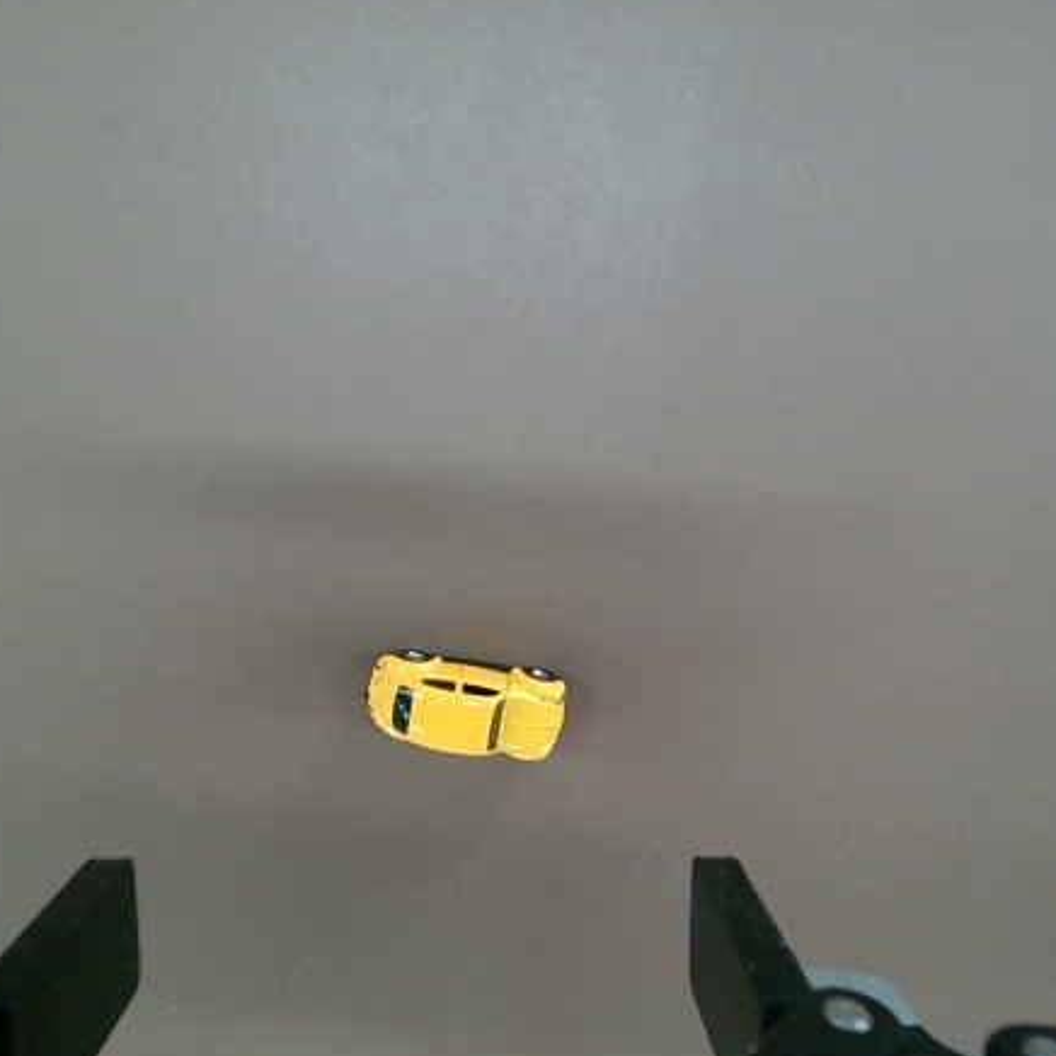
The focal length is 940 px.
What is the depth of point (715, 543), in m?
0.502
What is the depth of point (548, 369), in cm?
48.2
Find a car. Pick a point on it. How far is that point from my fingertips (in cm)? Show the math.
Where the fingertips would meet: pixel (416, 876), depth ≈ 16.4 cm
Car: pixel (463, 706), depth ≈ 48.3 cm
Ahead = object depth - fingertip depth = 48.3 - 16.4 = 31.9 cm
Right of the fingertips ≈ 0.5 cm
Down from the fingertips ≈ 3.3 cm
Total distance = √(ahead² + right² + down²) = √(31.9² + 0.5² + 3.3²) = 32.1 cm
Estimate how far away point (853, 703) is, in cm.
52.1
